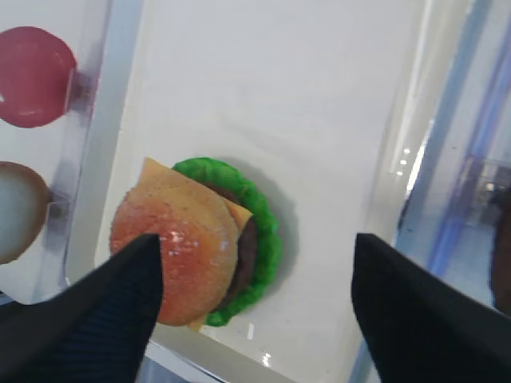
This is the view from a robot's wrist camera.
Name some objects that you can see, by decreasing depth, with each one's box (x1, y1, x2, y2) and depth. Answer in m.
1. white plastic tray: [0, 0, 111, 302], 0.377 m
2. red round toy: [0, 26, 77, 128], 0.308 m
3. white plastic tray: [96, 0, 420, 382], 0.270 m
4. dark brown object: [204, 183, 257, 311], 0.248 m
5. toy hamburger: [110, 158, 280, 330], 0.223 m

